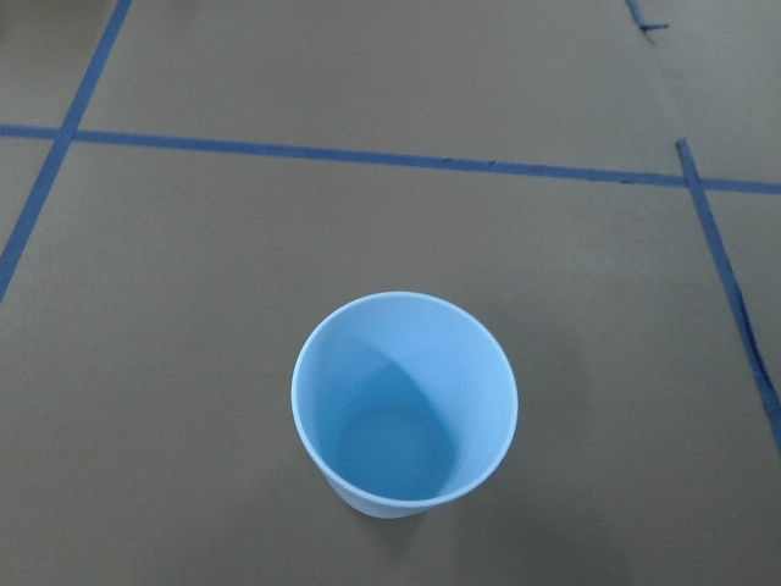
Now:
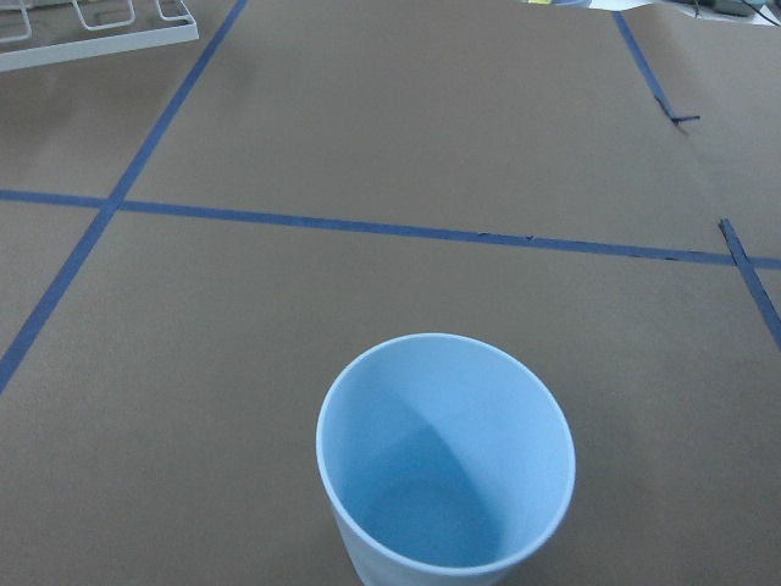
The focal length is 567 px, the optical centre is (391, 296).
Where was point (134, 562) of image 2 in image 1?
[133, 488]
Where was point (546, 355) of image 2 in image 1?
[503, 283]
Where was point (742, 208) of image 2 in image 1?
[700, 125]
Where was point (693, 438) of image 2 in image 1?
[632, 357]
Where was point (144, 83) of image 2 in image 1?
out of view
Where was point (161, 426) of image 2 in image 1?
[144, 364]
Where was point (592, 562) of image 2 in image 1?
[536, 469]
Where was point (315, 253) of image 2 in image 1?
[280, 184]
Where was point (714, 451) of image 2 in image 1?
[649, 368]
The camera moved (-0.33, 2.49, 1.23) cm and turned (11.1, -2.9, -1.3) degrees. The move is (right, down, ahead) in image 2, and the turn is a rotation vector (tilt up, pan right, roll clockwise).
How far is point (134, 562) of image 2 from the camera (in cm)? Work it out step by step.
Match in image 1: (133, 488)
Lens distortion: small
Corrected for the turn = (133, 488) rotated by (-11.1, 2.9, 1.3) degrees = (140, 608)
Shift in y = 608 - 562 = 46 px
Pixels from centre = 608 - 296 = 312 px
Depth = (focal length * move down - pixels from centre * move ahead) / shift = (567 * 2.49 - 312 * 1.23) / 46 = (1411.83 - 383.76) / 46 = 1028.07 / 46 = 22.3 cm
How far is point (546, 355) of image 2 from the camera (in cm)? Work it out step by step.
Match in image 1: (503, 283)
Lens distortion: small
Corrected for the turn = (503, 283) rotated by (-11.1, 2.9, 1.3) degrees = (534, 397)
Shift in y = 397 - 355 = 42 px
Pixels from centre = 397 - 296 = 101 px
Depth = (focal length * move down - pixels from centre * move ahead) / shift = (567 * 2.49 - 101 * 1.23) / 42 = (1411.83 - 124.23) / 42 = 1287.6 / 42 = 30.7 cm
